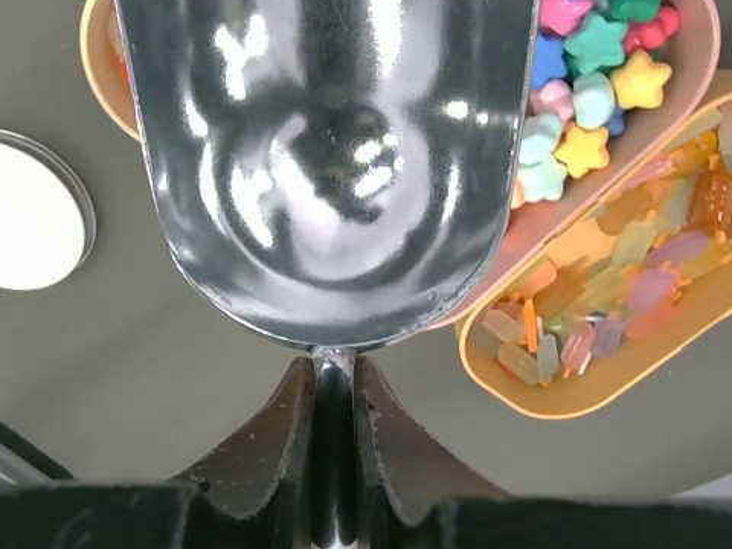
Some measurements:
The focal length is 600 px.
Tell me whether point [375, 476] is closer to the camera than point [680, 389]. Answer yes or no.
yes
Check: point [392, 60] nearer than 0.05 metres to camera? Answer yes or no.
no
Distance, point [497, 232] to point [392, 60] (m)? Number only.
0.037
Which is the more distant of point [561, 183] and point [497, 232]?
point [561, 183]
What's the depth to point [536, 459] (m)? Number only.
0.412
Measure point [680, 389] to point [375, 476], straight line. [m] Number only.
0.367
what depth is point [409, 37] at
[m] Number only.
0.092
Compute the norm of the vector from point [409, 37] to point [536, 459]. [m] Number only.
0.377
